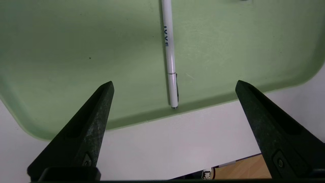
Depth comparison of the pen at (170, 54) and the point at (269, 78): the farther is the point at (269, 78).
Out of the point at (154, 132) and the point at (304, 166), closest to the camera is the point at (304, 166).
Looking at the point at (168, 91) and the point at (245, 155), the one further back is the point at (245, 155).
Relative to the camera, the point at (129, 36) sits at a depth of seventeen centimetres.
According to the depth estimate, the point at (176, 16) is seventeen centimetres from the camera.
